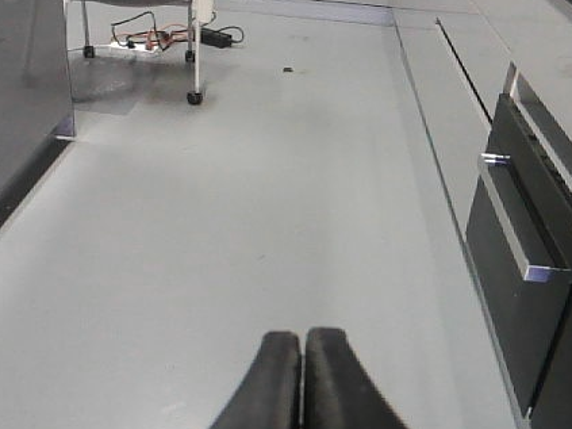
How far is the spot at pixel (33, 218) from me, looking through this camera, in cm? about 182.1 cm
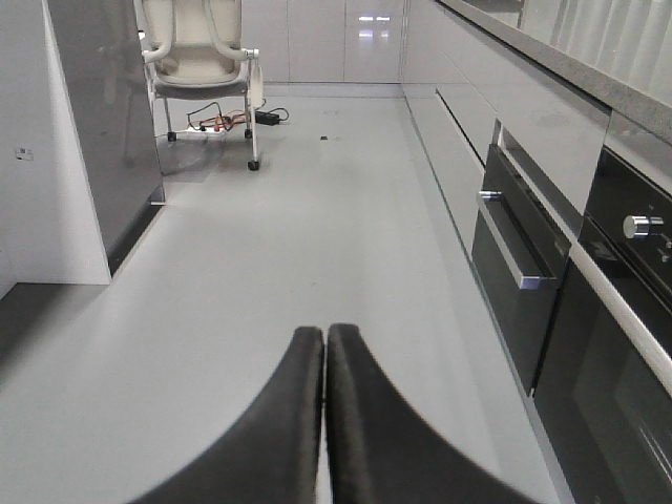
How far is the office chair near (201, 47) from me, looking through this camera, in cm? about 239.5 cm
